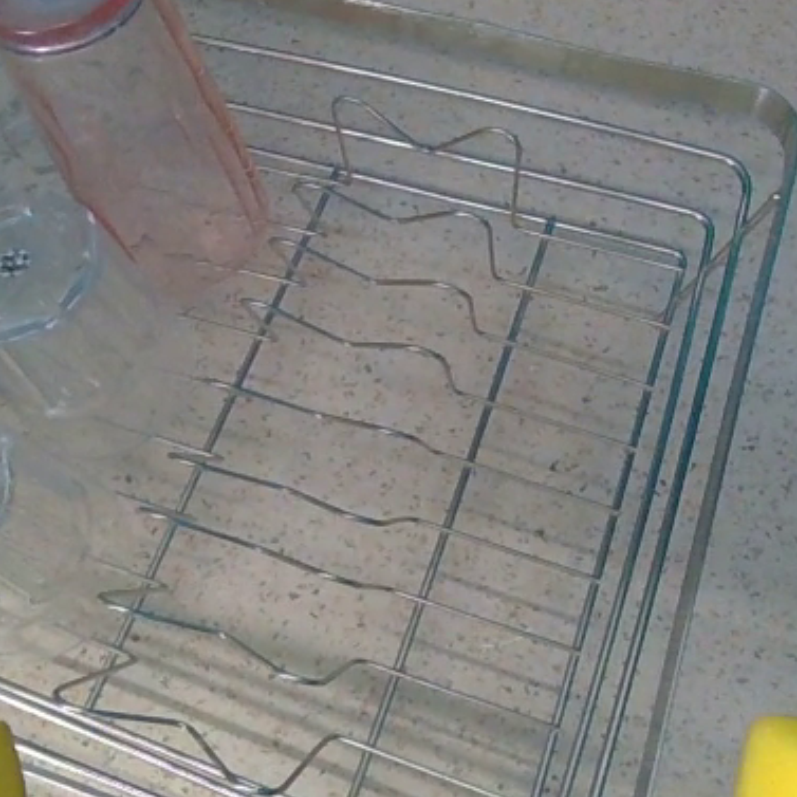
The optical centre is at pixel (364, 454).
The pink cup's position minus the fingertip position, in camera axes x right, y down, z forward, units of m: what is it?
=> (-0.089, -0.162, 0.201)
